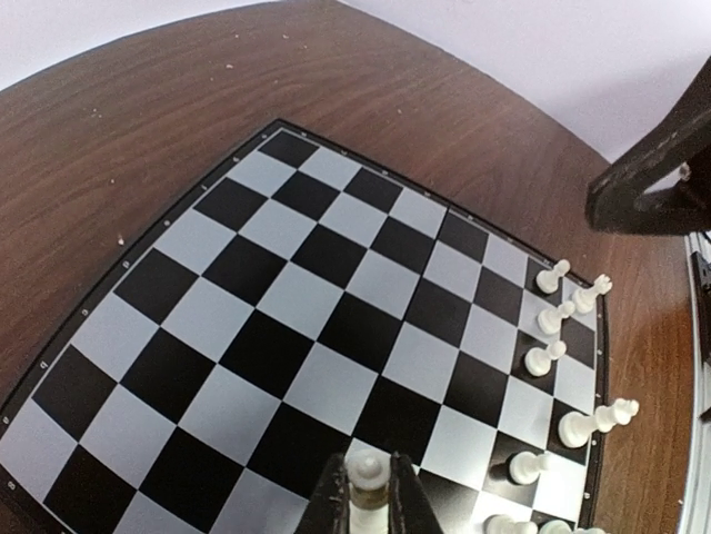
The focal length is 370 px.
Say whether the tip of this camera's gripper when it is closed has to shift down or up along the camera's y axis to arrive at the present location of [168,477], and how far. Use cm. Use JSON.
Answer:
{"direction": "down", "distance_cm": 2.3}

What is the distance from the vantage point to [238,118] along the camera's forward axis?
265 mm

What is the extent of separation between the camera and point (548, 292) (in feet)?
0.731

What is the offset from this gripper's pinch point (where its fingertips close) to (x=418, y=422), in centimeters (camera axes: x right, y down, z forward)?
(2.2, 1.1, 6.3)

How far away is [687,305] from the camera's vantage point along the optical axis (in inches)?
12.25

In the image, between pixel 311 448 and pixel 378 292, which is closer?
pixel 311 448

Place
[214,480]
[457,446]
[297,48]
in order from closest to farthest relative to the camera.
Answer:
1. [214,480]
2. [457,446]
3. [297,48]

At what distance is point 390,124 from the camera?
314 mm

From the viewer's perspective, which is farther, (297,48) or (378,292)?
(297,48)

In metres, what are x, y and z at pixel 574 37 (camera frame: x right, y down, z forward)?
(0.301, -0.345, 0.405)

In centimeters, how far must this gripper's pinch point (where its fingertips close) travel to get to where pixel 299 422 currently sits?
5.7

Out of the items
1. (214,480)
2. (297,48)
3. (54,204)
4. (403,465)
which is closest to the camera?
(403,465)

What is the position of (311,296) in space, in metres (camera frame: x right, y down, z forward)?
(-0.026, 0.009, 0.177)

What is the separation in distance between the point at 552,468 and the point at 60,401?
9.06 inches

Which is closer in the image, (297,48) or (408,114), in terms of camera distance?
(408,114)

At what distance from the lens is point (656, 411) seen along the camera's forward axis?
216mm

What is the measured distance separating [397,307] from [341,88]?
0.810 ft

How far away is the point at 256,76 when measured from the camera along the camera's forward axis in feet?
1.014

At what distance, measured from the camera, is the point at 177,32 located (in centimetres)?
33.6

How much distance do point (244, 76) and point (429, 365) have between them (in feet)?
0.989

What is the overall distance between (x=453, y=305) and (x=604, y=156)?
46.8cm

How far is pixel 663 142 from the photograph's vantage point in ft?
0.238

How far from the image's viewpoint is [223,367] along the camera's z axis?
0.146 m

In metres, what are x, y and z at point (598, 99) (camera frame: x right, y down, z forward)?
(0.343, -0.262, 0.437)

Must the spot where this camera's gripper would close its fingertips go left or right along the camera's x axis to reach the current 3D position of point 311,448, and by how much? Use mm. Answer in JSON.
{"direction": "left", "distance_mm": 23}

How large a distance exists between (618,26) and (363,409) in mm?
574

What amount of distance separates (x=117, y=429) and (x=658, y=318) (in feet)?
1.339
